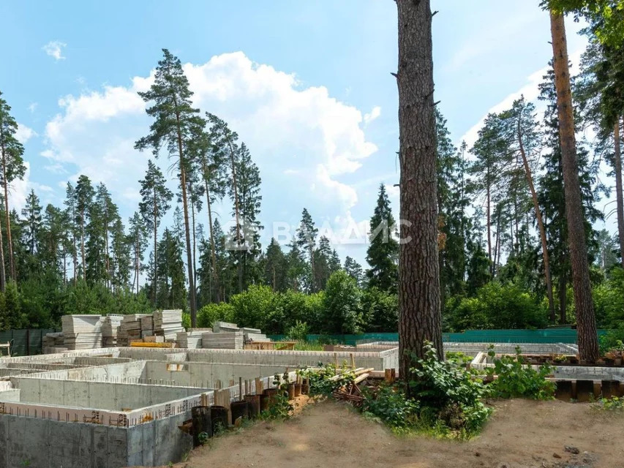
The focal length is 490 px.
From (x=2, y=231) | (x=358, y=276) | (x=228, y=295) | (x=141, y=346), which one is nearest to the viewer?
(x=141, y=346)

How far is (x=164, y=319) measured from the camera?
64.7 feet

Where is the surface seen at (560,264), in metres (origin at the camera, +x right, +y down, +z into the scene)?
(11.66, 1.42, 22.75)

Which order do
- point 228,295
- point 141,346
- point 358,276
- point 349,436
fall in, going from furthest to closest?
1. point 358,276
2. point 228,295
3. point 141,346
4. point 349,436

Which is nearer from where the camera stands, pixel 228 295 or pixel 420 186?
pixel 420 186

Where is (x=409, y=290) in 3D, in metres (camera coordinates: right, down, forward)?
(1.27, 0.74, 6.36)

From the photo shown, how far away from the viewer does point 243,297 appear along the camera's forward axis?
2880cm

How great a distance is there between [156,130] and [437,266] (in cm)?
2204

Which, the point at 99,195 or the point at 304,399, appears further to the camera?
the point at 99,195

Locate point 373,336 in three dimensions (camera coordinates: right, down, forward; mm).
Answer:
(2947, 4885, 23304)

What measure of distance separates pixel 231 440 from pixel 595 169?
22991 mm

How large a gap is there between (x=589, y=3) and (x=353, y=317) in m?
18.3

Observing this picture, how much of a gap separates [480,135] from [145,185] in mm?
28275

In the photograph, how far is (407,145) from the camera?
661 centimetres

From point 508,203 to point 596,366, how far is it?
19.9 meters

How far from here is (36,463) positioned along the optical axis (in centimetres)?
586

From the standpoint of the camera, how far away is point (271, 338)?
25.7 m

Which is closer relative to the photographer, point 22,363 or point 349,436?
point 349,436

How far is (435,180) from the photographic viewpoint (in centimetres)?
658

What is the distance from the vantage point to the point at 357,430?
547 cm

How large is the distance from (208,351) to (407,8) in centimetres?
1163

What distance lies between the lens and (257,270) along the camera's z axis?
129 feet

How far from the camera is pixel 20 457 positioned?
601 cm
